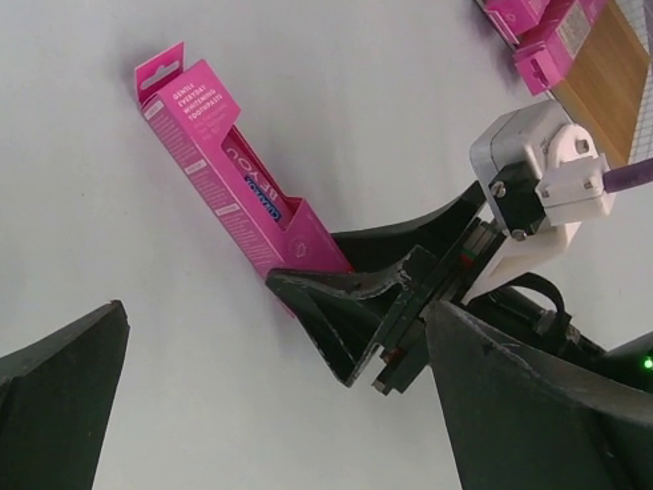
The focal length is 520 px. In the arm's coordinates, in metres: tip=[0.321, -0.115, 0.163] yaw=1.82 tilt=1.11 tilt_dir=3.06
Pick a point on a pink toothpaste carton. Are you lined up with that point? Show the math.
Pink toothpaste carton: at (516, 5)
Where the gripper would land, going straight down: (122, 319)
Offset right in the image ≈ 0.314 m
Offset up in the image ≈ 0.263 m
Image right, in the arm's axes = (cos(yaw), sin(yaw)) = (cos(1.82), sin(1.82)) = (-0.247, 0.969)
Image up, in the arm's axes = (-sin(yaw), cos(yaw)) = (-0.969, -0.247)
Move = offset right × image right + offset up × image up = 0.314 × (-0.247, 0.969) + 0.263 × (-0.969, -0.247) = (-0.332, 0.239) m
New position = tip + move = (0.321, -0.115) + (-0.332, 0.239) = (-0.011, 0.124) m
Distance to move = √((-0.332)² + 0.239²) = 0.409 m
Lined up (within 0.02 m)? 0.409 ≥ 0.02, so no
